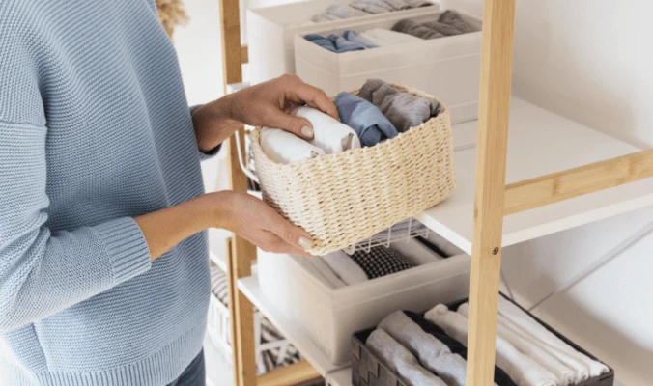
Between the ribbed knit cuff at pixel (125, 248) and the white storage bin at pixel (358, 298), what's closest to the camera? The ribbed knit cuff
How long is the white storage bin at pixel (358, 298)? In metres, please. Around 0.36 m
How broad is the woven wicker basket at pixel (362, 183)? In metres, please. Around 0.27 m
